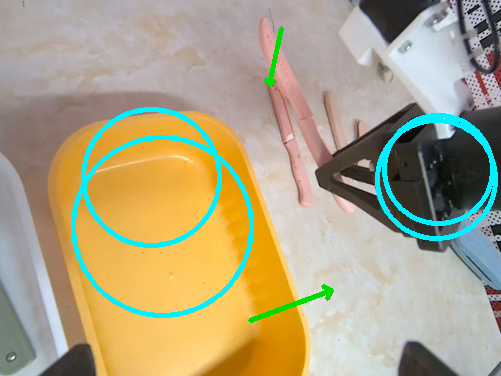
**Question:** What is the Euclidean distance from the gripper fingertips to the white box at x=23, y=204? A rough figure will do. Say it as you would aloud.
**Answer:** One hundred seventy-four millimetres

